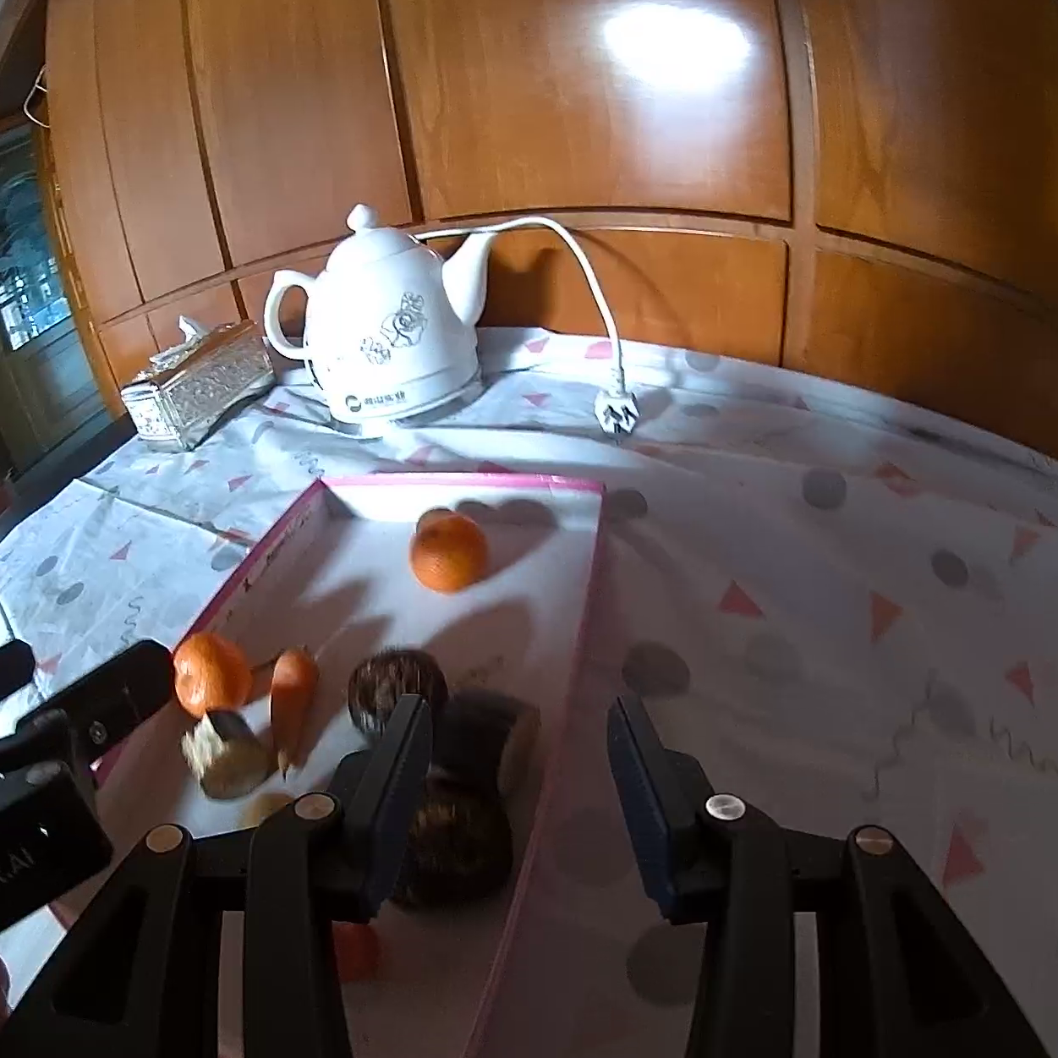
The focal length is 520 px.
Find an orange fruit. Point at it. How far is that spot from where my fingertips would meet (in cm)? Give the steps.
Where the fingertips would meet: pixel (521, 709), depth: about 12.9 cm
Orange fruit: pixel (446, 552), depth: about 25.3 cm
Ahead = object depth - fingertip depth = 25.3 - 12.9 = 12.4 cm
Right of the fingertips: about -3.5 cm
Down from the fingertips: about -4.3 cm
Distance = sqrt(ahead^2 + right^2 + down^2) = sqrt(12.4^2 + (-3.5)^2 + (-4.3)^2) = 13.6 cm
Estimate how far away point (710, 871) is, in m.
0.066
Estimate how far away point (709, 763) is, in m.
0.181
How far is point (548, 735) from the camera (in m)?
0.196
